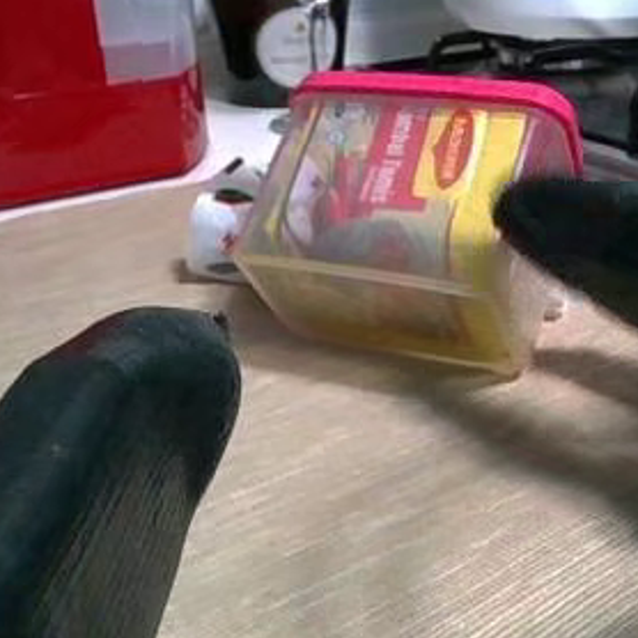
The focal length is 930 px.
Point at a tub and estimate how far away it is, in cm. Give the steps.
Location: (402, 221)
Edge pixels: (377, 351), (444, 76)
Span in pixels = √((444 - 377)² + (351 - 76)²) = 283 px
Actual span ≈ 8.4 cm
Distance = focal length · actual span / span in pixels = 930 · 8.4 / 283 = 27.6 cm
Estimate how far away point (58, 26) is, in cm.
42.5
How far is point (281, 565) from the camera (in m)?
0.19
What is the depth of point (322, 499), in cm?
21.5
